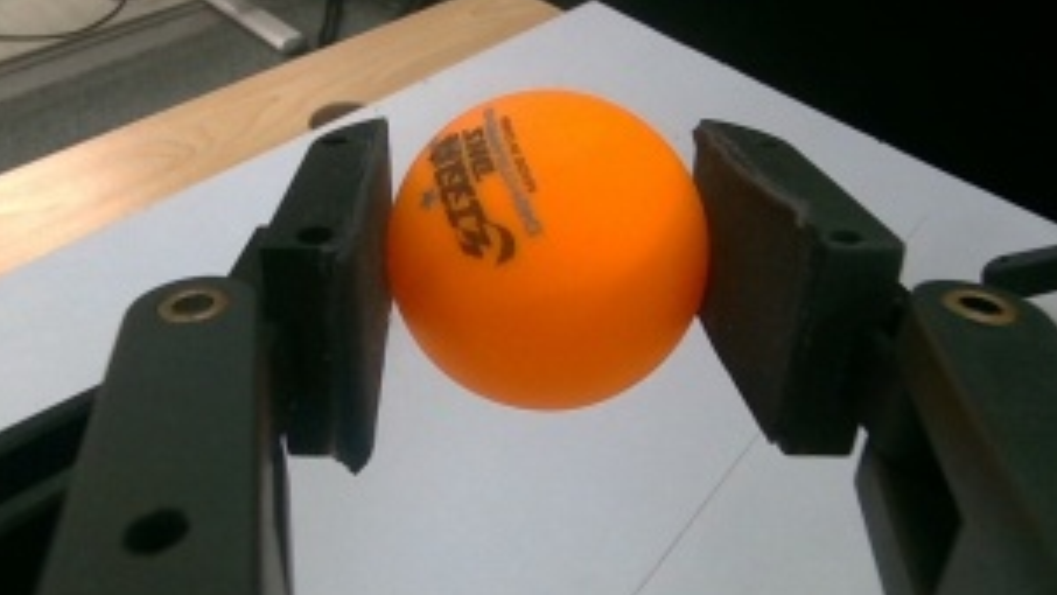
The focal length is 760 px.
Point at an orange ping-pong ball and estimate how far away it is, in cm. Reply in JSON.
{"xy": [547, 250], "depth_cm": 9.1}
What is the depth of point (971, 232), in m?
0.460
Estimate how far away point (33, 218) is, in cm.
41.5
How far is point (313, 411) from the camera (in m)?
0.087
